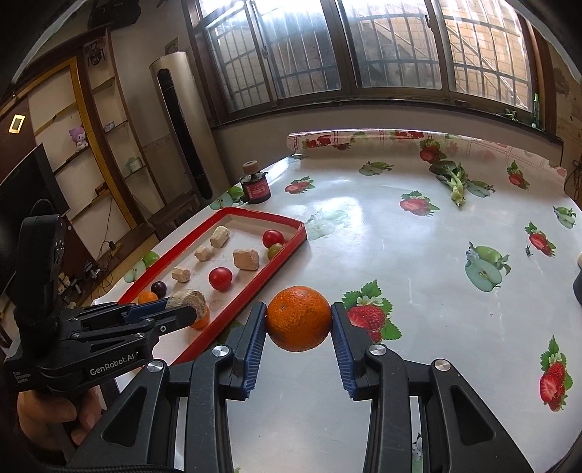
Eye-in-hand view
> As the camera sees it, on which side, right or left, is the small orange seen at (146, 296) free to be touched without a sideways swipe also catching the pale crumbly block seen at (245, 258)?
left
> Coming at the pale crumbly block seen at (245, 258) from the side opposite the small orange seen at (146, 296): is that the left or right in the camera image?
right
